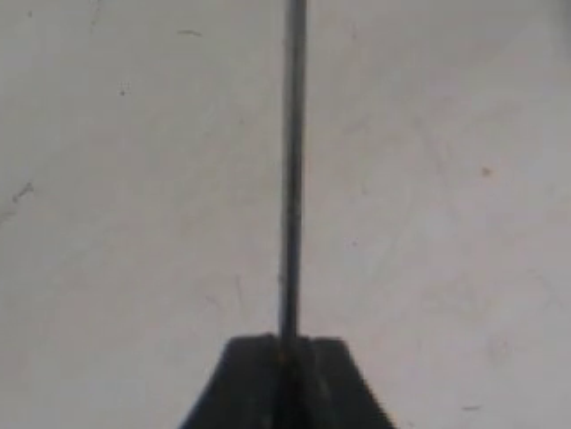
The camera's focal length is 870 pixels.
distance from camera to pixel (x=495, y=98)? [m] Around 0.237 metres.
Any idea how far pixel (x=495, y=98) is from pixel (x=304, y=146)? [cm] Around 5.4 centimetres.
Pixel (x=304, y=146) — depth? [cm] Around 23.9 centimetres.
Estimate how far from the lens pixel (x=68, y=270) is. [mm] Around 241 millimetres.
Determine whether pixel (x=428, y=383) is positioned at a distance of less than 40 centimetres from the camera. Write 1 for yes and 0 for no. 1
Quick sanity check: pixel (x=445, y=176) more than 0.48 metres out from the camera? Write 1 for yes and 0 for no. 0
